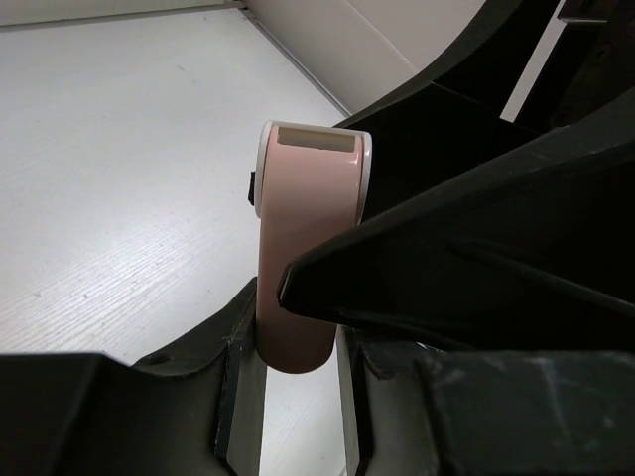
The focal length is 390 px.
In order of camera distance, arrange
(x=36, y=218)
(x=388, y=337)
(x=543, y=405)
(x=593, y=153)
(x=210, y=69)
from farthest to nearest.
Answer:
1. (x=210, y=69)
2. (x=36, y=218)
3. (x=388, y=337)
4. (x=593, y=153)
5. (x=543, y=405)

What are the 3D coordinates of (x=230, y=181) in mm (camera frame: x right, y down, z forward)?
(-132, -91, 573)

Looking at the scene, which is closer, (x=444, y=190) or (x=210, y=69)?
(x=444, y=190)

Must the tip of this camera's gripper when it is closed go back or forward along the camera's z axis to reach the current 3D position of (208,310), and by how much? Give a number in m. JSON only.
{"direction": "forward", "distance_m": 0.307}

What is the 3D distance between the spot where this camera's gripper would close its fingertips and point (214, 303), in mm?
342

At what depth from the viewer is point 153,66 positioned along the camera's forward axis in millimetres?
610

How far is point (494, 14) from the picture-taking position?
121 mm

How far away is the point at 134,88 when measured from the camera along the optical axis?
568mm

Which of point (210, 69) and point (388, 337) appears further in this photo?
point (210, 69)

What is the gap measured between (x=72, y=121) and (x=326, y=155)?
1.737 feet

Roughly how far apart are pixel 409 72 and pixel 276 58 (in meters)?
0.276

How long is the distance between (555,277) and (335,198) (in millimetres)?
46

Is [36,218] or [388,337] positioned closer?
[388,337]

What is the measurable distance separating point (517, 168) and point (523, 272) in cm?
2.0

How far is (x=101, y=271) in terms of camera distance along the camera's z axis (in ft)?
1.367

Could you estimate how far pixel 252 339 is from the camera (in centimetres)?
8.7

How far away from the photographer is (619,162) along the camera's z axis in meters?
0.063

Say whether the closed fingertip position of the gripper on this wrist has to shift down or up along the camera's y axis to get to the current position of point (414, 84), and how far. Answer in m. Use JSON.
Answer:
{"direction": "up", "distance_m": 0.067}

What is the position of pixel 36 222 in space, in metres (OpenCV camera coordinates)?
(-0.301, -0.022, 0.407)

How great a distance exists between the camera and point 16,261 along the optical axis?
0.380 m

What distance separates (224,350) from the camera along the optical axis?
0.080 metres

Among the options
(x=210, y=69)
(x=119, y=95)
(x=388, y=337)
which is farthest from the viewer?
(x=210, y=69)

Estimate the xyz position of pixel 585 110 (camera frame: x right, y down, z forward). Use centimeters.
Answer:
(8.0, -4.0, 11.5)

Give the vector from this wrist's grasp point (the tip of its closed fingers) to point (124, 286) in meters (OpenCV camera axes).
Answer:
(-0.208, 0.030, 0.272)

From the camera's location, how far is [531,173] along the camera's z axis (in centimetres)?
6.6

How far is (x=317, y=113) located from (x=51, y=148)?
0.473 metres

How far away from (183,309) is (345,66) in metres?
0.643
